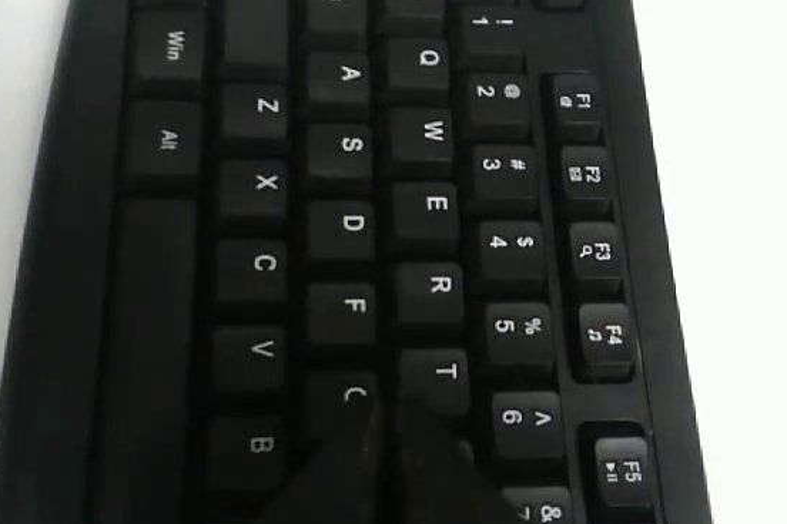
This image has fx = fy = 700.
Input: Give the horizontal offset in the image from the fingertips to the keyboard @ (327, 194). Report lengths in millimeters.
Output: left: 12 millimeters
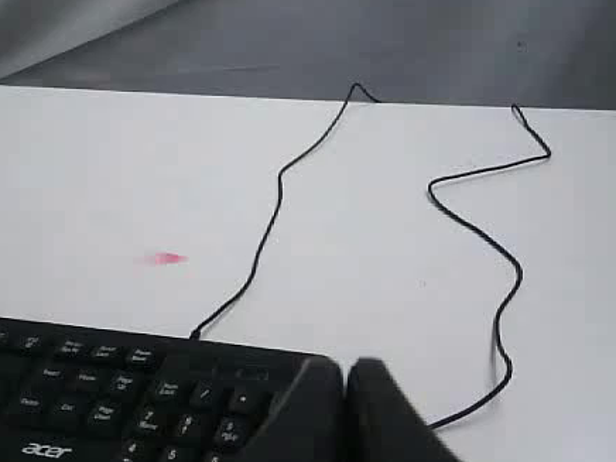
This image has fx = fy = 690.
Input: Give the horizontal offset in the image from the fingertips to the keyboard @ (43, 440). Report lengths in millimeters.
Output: left: 130 millimeters
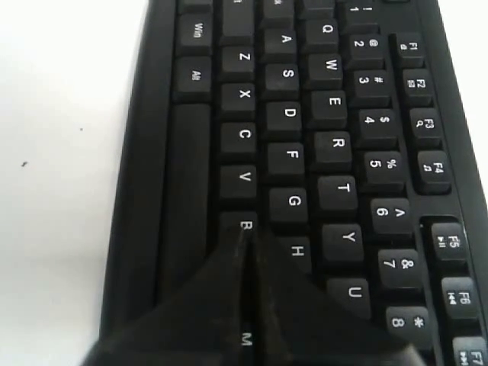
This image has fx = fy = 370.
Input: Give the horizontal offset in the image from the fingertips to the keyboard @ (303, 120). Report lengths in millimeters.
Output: right: 24 millimeters
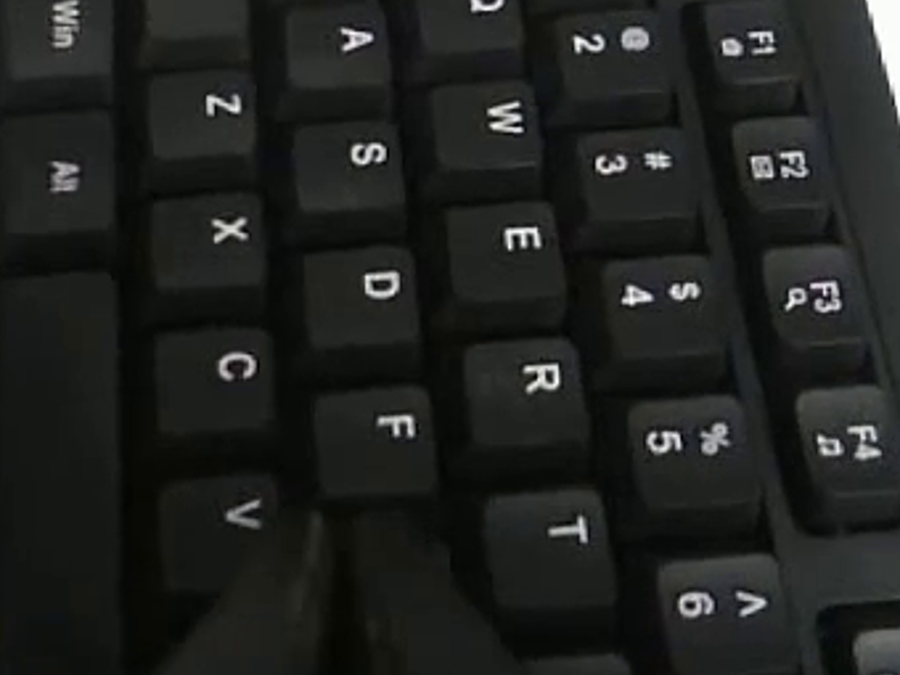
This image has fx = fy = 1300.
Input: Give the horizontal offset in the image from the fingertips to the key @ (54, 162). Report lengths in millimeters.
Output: left: 36 millimeters
